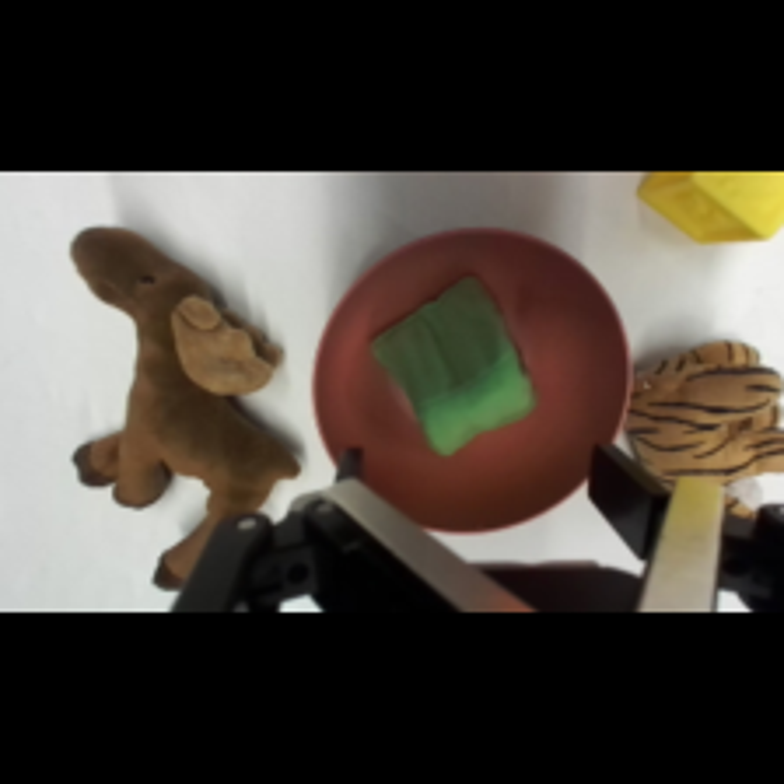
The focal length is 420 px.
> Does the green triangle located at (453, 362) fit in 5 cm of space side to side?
no
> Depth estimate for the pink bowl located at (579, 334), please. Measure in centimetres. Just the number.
25.0
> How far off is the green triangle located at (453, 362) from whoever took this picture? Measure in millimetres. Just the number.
241
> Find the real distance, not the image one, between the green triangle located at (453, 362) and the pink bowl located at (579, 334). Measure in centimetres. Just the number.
7.8
